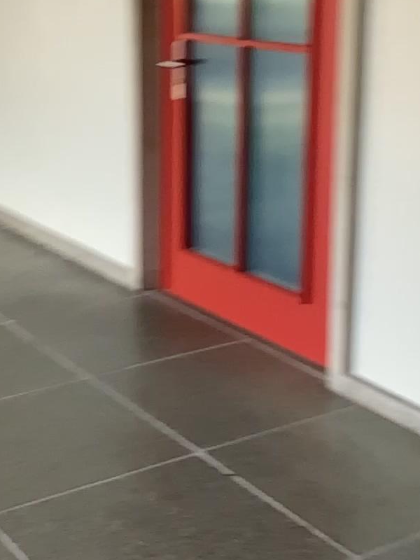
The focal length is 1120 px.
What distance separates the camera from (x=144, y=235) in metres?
4.73

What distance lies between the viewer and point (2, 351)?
13.4ft

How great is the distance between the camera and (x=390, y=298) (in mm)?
3585

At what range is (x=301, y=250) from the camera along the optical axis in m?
3.88

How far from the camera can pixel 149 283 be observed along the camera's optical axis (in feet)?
15.6

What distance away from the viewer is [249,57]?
418cm

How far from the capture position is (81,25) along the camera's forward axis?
16.0ft

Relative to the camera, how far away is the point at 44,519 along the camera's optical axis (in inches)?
116

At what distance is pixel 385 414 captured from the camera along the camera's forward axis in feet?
11.8

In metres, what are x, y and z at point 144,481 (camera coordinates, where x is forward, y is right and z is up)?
(3.17, -0.18, -0.56)
